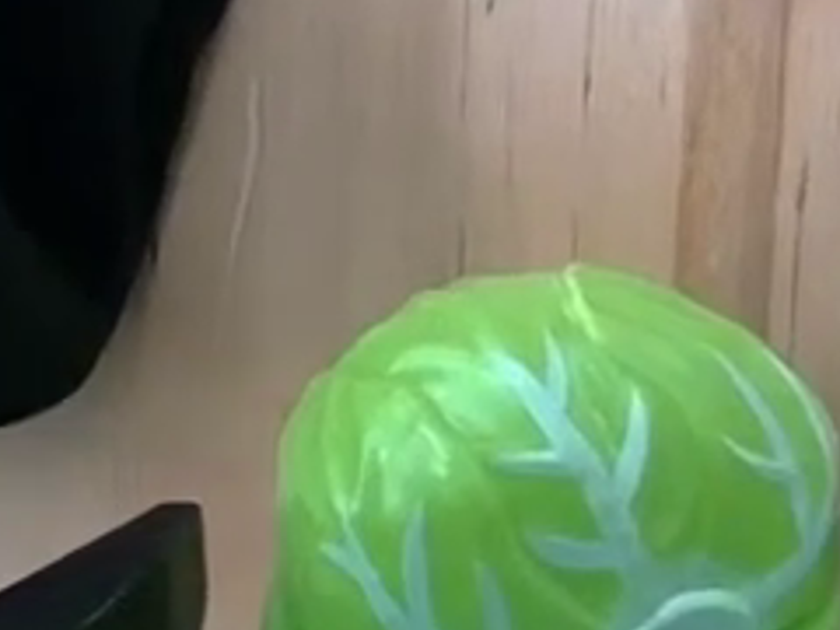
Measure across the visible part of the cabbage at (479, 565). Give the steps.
Physical size: about 4.1 cm
Endpoints: (273, 556), (836, 583)
Size in the image = sqrt((836 - 273)^2 + (583 - 556)^2) = 564 px
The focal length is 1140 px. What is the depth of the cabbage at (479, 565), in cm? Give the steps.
Distance from the camera = focal length * physical size / size in the image = 1140 * 4.1 / 564 = 8.3 cm
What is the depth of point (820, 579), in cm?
8.3
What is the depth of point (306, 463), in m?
0.083
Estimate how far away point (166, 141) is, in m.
0.112
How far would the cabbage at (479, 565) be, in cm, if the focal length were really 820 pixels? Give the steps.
Distance from the camera = focal length * physical size / size in the image = 820 * 4.1 / 564 = 6.0 cm
